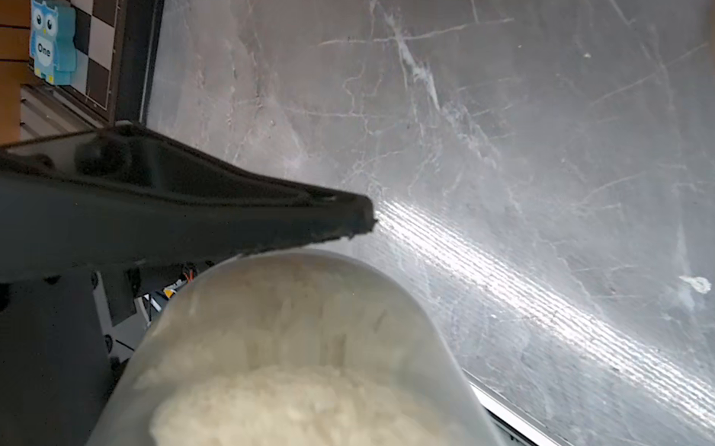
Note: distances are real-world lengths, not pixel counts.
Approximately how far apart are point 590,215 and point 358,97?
0.169 metres

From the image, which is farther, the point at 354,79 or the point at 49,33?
the point at 49,33

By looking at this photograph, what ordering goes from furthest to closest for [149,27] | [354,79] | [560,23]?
[149,27] > [354,79] > [560,23]

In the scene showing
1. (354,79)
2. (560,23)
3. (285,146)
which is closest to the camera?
(560,23)

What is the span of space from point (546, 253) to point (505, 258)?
2.5cm

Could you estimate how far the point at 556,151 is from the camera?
1.044 ft

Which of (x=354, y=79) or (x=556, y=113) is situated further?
(x=354, y=79)

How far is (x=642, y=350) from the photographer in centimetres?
31.3

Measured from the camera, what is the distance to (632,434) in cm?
32.3

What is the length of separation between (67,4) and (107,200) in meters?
0.476

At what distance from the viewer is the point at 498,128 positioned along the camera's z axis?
33.2cm

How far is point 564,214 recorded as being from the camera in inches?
12.66

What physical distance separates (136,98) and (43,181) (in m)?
0.431

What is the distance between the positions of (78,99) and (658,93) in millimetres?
489

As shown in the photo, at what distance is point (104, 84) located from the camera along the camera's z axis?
0.469 metres

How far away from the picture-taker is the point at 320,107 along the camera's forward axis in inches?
15.53

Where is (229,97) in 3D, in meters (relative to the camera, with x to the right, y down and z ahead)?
(-0.114, -0.101, 0.440)

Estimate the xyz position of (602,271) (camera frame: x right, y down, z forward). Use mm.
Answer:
(140, 27, 317)

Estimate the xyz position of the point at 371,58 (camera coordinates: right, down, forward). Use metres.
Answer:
(0.007, -0.106, 0.367)

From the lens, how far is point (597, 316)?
1.057 feet

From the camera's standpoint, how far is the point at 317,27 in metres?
0.384

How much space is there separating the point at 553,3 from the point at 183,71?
1.022 ft

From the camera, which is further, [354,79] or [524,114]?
[354,79]
